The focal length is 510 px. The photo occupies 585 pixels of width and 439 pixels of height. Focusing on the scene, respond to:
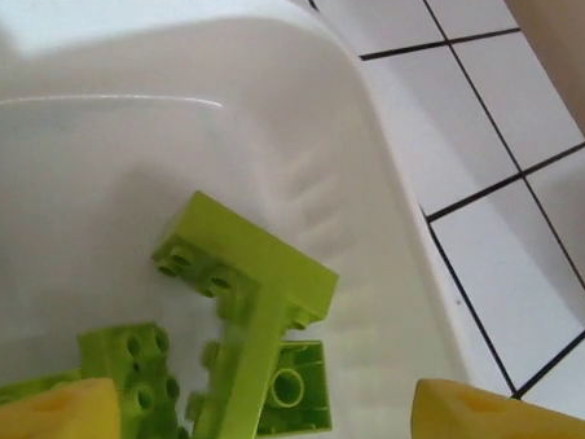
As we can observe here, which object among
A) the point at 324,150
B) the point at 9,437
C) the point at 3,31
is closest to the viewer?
the point at 9,437

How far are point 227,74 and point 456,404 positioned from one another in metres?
0.168

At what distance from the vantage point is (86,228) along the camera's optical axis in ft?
0.609

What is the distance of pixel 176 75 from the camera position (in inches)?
8.17

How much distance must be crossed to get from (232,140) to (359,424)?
0.429ft

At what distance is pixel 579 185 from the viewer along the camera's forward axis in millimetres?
366

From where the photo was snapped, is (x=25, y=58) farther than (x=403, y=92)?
No

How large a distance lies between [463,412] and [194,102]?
17.9 cm

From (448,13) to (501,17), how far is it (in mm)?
60

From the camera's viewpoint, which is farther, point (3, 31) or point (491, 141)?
point (491, 141)

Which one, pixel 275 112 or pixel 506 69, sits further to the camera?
pixel 506 69

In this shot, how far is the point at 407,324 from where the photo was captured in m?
0.187

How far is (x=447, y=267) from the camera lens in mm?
277

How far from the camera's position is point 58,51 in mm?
171

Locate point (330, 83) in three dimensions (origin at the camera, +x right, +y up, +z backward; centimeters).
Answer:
(1.5, 5.3, -20.2)

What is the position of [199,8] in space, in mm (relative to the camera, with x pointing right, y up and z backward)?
(-33, 76, -181)

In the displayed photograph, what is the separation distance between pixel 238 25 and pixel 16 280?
12.2 cm

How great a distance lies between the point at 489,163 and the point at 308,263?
18.5 centimetres

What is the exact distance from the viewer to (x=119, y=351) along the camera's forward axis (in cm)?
15.4

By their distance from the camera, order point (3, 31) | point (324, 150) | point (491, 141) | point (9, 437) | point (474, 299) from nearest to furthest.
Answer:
point (9, 437), point (3, 31), point (324, 150), point (474, 299), point (491, 141)

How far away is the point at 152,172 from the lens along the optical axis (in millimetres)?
206

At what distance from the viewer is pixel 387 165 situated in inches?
7.43

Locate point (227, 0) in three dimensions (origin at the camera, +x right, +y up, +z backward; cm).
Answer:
(-2.4, 7.9, -18.2)
